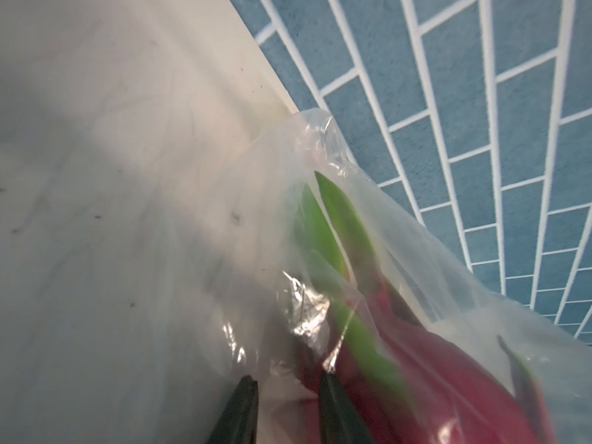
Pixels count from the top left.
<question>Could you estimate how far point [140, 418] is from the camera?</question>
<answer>About 63 mm.</answer>
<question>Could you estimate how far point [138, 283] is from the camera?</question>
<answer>About 73 mm.</answer>
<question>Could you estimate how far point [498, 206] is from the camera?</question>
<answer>About 293 mm.</answer>
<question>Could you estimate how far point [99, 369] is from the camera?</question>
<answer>About 59 mm.</answer>
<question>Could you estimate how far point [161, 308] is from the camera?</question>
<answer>About 76 mm.</answer>
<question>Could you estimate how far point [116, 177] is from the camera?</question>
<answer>About 76 mm.</answer>
